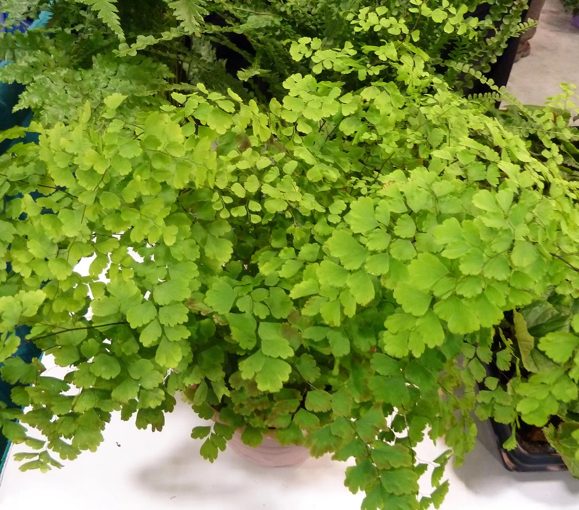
Camera-to-black plastic pot at (525,456) range, in cm? Number only.
52.6
Quick one: depth of the terracotta pot at (267,450), in cm? Number only.
51.6
